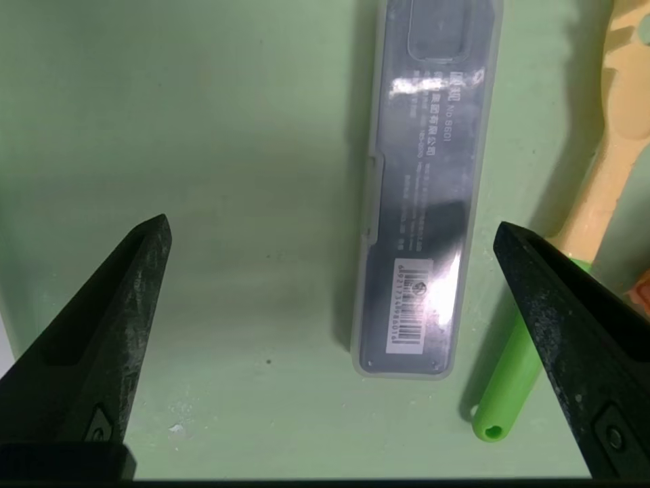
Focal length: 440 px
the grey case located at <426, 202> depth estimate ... 5.6 inches
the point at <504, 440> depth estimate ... 7.1 inches
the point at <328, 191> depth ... 6.0 inches
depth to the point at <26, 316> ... 6.2 inches
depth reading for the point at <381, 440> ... 7.0 inches
